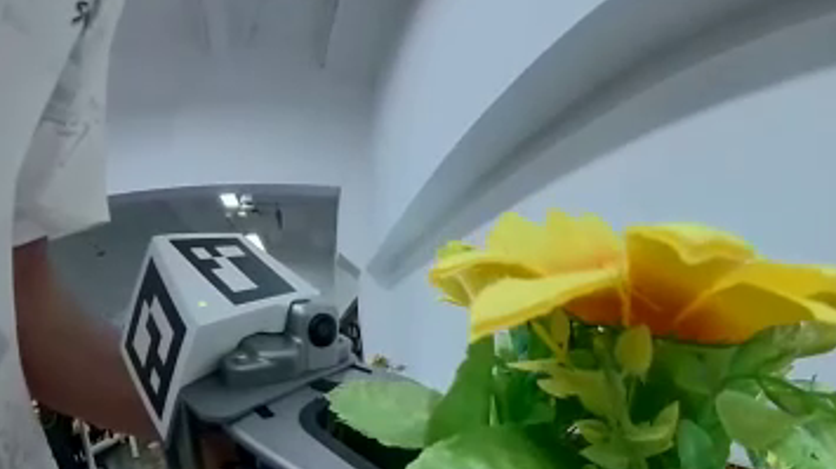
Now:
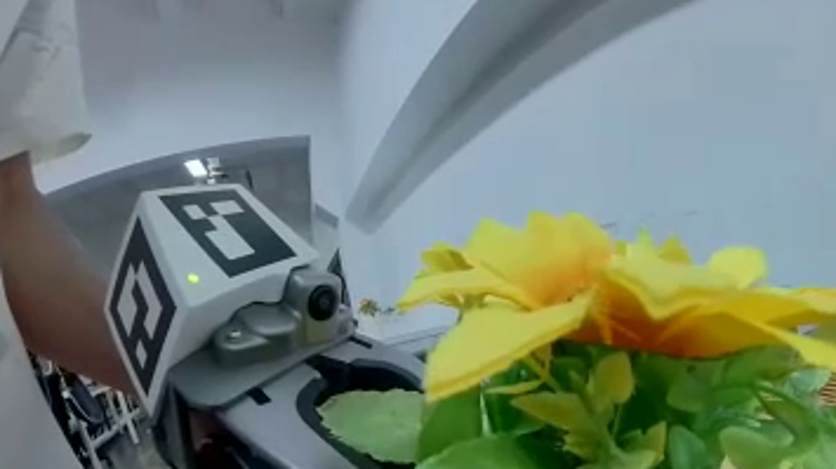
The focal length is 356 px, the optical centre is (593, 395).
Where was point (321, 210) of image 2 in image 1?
[344, 260]
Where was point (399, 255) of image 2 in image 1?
[415, 314]
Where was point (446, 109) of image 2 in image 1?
[471, 185]
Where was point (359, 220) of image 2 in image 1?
[379, 275]
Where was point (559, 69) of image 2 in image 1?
[579, 163]
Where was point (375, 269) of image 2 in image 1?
[390, 325]
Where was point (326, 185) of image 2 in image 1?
[351, 237]
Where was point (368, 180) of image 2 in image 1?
[392, 239]
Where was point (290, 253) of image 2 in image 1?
moved
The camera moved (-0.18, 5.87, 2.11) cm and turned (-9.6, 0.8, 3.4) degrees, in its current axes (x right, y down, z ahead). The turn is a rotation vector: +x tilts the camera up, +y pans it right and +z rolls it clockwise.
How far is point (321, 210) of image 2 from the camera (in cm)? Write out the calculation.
In image 1: (344, 260)
Lens distortion: too large to triangulate
Depth ~ 192.5 cm
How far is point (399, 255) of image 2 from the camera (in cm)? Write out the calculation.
In image 1: (415, 314)
Lens distortion: too large to triangulate
Depth ~ 167.2 cm
